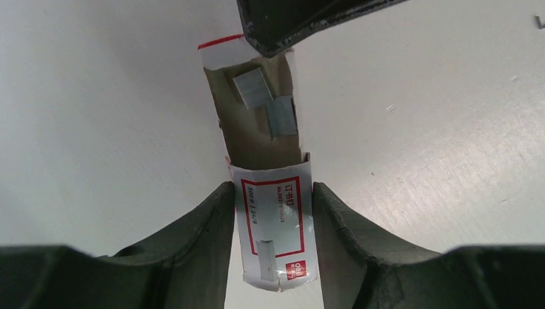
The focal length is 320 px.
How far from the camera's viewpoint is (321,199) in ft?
0.403

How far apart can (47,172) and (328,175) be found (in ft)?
0.630

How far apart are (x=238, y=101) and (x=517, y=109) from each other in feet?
0.408

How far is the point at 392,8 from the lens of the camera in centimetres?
14.0

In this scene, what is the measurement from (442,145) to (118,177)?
191 millimetres

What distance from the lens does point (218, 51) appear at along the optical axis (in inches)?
4.88

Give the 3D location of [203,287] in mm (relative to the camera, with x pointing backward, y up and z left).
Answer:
(-82, -34, 18)

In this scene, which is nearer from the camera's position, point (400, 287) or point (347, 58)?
point (400, 287)

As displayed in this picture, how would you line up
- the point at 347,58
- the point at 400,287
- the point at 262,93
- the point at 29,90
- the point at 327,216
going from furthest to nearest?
1. the point at 29,90
2. the point at 347,58
3. the point at 262,93
4. the point at 327,216
5. the point at 400,287

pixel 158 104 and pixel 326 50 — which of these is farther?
pixel 158 104

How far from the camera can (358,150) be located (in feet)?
0.536

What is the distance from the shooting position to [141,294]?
50 mm

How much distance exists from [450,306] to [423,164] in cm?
13.3

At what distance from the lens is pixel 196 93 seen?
6.92 inches

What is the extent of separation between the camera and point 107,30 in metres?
0.178

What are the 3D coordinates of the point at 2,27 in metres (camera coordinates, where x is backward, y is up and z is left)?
(-0.194, 0.077, 0.163)

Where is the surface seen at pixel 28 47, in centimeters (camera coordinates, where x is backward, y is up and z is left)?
(-19.4, 6.5, 14.8)

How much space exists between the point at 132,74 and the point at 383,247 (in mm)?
166

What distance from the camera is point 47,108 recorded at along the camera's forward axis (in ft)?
0.672

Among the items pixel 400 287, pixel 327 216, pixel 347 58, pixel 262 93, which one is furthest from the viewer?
pixel 347 58

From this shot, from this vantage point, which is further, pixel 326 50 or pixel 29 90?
pixel 29 90

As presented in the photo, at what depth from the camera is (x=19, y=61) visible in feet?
0.652

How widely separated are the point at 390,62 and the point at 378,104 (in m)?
0.020
